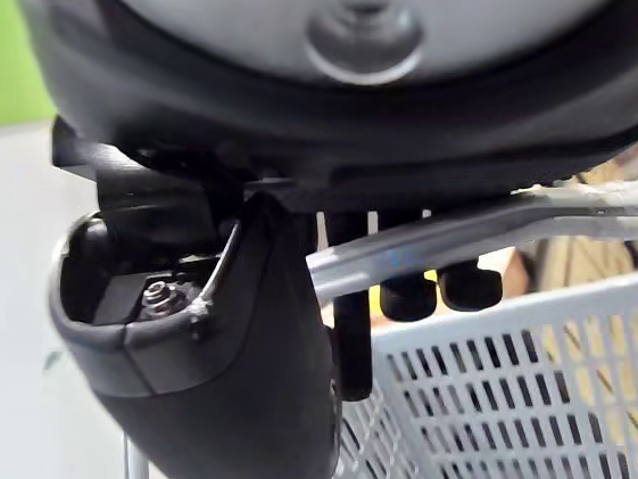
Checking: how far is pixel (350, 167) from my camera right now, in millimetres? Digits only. 61
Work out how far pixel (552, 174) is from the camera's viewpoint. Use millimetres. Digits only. 68
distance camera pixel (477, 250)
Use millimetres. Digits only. 95
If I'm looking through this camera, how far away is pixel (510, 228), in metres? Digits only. 0.091
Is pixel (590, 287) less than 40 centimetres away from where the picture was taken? Yes.
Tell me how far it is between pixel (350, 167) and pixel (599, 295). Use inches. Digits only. 10.7
